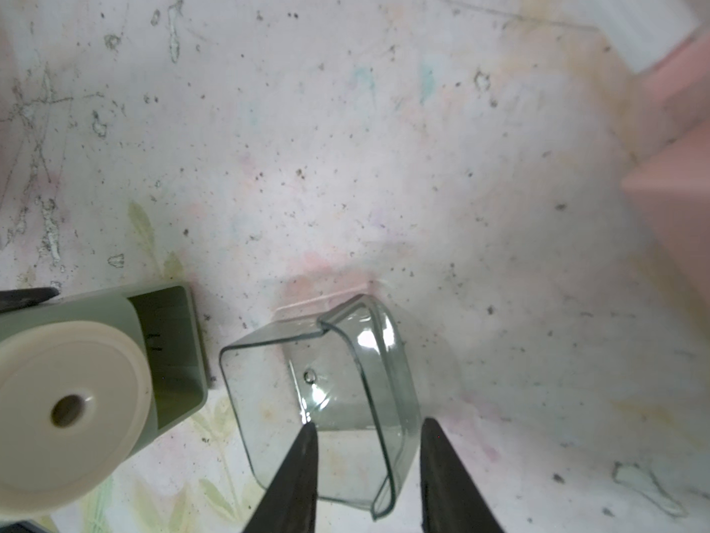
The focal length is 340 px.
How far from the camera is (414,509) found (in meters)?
0.130

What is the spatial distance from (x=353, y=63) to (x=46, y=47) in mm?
178

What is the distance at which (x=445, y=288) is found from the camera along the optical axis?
10.7 centimetres

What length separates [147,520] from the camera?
0.717ft

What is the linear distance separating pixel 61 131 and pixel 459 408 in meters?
0.232

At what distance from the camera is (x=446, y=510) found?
0.069 m

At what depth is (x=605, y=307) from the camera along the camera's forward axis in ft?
0.292

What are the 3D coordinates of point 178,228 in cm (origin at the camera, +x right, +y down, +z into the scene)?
(-8.1, -1.7, 15.6)

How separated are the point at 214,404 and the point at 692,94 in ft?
0.657

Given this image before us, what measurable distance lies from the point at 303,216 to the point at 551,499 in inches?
4.67

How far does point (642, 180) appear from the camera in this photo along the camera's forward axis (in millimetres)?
79

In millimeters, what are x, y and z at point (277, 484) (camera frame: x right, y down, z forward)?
(-16, 43, 74)

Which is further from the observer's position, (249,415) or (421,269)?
(249,415)

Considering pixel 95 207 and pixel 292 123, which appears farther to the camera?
pixel 95 207

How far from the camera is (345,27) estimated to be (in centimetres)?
10.4

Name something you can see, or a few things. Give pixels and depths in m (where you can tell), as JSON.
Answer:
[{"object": "clear tray", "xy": [331, 387]}, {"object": "sharpener", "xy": [30, 413], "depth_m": 0.105}]

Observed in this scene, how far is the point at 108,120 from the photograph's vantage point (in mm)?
163
